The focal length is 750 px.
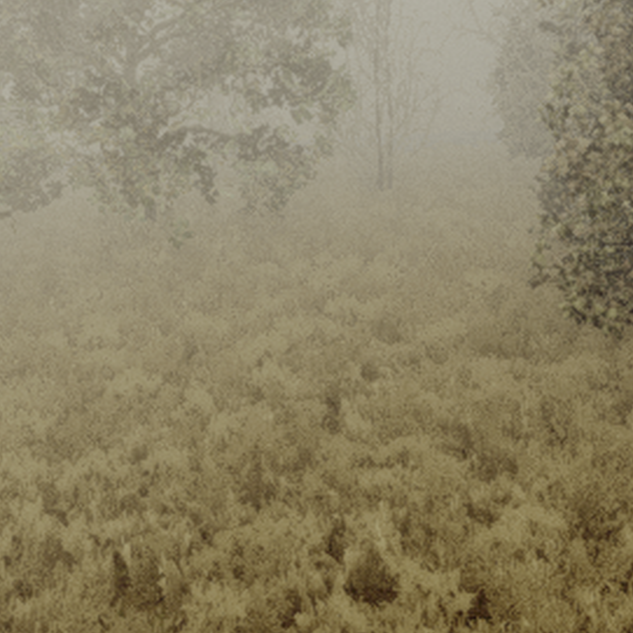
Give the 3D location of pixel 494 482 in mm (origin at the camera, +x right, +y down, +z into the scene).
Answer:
(1500, 1306, 6843)

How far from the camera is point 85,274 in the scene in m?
13.3

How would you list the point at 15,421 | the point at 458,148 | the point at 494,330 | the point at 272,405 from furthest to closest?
the point at 458,148 → the point at 494,330 → the point at 272,405 → the point at 15,421

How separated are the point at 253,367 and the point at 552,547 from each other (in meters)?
4.32

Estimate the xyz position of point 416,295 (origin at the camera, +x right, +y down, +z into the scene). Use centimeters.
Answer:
(149, -42, 1134)

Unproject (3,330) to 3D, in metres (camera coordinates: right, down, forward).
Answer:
(-4.40, 0.10, 10.70)

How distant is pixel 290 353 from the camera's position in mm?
9846

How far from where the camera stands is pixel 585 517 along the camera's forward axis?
667cm

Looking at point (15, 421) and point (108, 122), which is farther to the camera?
point (108, 122)

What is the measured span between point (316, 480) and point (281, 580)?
1.02 metres

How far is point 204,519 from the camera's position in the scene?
6.74 meters

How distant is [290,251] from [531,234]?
461cm

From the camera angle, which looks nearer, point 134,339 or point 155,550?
point 155,550

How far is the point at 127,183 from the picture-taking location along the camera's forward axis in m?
13.4

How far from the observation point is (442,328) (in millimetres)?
9645

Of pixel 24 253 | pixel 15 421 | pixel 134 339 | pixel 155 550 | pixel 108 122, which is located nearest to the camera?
pixel 155 550

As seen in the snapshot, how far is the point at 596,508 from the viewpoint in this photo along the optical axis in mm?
6584

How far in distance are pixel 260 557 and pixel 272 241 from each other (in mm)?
9296

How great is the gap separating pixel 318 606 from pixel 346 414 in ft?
8.88

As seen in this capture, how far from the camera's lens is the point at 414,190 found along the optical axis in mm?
20232

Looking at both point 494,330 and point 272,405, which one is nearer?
point 272,405

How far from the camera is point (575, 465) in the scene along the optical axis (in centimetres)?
666

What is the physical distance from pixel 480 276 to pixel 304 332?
10.8 ft
